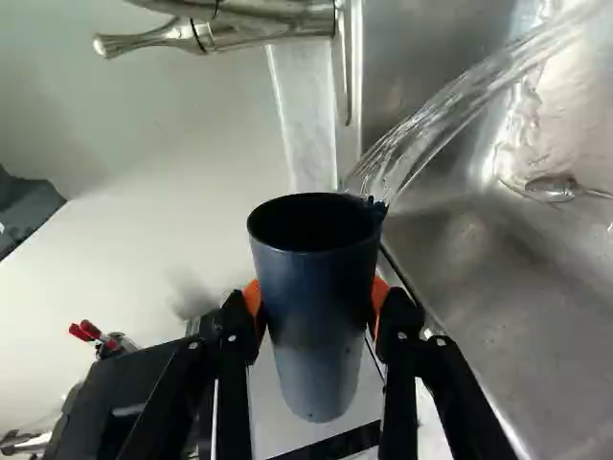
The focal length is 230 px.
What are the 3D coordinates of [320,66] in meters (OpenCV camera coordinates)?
(0.007, -0.276, 0.365)

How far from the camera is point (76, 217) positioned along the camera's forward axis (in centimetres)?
44.8

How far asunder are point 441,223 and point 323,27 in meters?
0.30

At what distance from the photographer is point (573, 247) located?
0.26m

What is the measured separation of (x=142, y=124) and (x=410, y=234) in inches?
18.67

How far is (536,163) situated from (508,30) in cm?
16.2

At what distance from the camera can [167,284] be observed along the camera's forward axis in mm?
610

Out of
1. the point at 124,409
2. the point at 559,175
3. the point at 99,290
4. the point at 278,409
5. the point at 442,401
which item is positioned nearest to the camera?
the point at 442,401

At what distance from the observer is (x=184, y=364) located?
0.358 feet

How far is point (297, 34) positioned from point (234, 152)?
0.773 feet

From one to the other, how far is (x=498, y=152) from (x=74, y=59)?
24.59 inches

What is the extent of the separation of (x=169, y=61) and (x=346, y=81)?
0.900 ft

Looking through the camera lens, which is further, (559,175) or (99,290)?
(99,290)

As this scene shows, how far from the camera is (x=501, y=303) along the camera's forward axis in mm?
247

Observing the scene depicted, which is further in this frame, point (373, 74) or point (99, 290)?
point (99, 290)

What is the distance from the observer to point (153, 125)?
38.7 centimetres

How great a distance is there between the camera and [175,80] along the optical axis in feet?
1.17

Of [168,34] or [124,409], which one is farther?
[124,409]

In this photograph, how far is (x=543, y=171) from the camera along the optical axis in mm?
285

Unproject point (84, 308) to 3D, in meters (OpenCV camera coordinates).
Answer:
(-0.614, 0.185, 0.594)

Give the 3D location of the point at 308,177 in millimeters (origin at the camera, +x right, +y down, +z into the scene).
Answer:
(-15, -129, 485)

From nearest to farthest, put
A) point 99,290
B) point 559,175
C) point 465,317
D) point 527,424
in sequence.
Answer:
1. point 527,424
2. point 465,317
3. point 559,175
4. point 99,290

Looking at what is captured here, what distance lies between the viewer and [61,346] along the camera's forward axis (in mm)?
658
